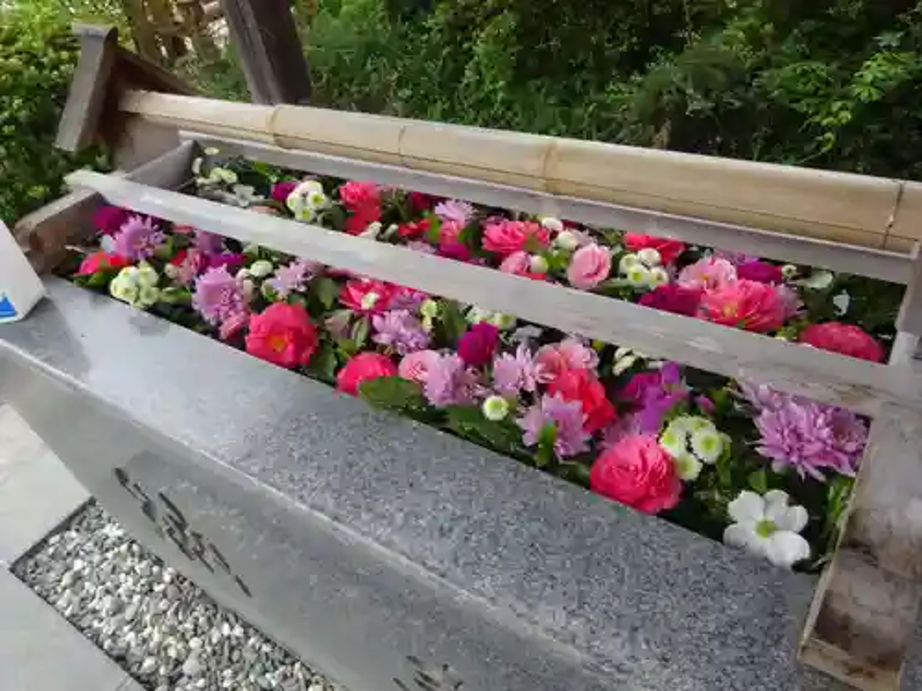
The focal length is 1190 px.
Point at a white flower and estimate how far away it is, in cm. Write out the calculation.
Location: (768, 527)
Endpoints: (729, 505), (808, 550)
Size in the image = sqrt((808 - 729)**2 + (550 - 505)**2) = 91 px
Actual size ~ 7.9 cm
Distance = focal length * actual size / size in the image = 1190 * 7.9 / 91 = 103.3 cm
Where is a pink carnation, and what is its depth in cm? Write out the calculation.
Location: (637, 474)
Endpoints: (596, 459), (681, 491)
Size in the image = sqrt((681 - 596)**2 + (491 - 459)**2) = 91 px
Actual size ~ 8.2 cm
Distance = focal length * actual size / size in the image = 1190 * 8.2 / 91 = 107.2 cm
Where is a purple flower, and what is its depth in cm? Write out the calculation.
Location: (810, 437)
Endpoints: (756, 426), (863, 446)
Size in the image = sqrt((863 - 756)**2 + (446 - 426)**2) = 109 px
Actual size ~ 9.9 cm
Distance = focal length * actual size / size in the image = 1190 * 9.9 / 109 = 108.1 cm
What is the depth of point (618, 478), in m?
1.08
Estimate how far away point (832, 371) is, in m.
0.99
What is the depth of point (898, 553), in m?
0.91
